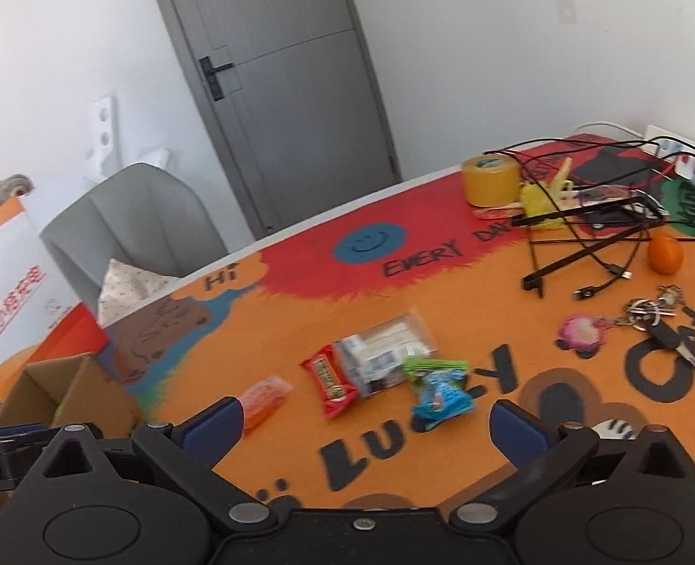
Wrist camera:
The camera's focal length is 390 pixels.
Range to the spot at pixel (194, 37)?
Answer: about 1.44 meters
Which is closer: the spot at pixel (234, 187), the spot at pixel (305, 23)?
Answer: the spot at pixel (305, 23)
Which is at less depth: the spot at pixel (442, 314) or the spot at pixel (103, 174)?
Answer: the spot at pixel (442, 314)
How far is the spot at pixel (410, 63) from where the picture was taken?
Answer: about 1.36 meters
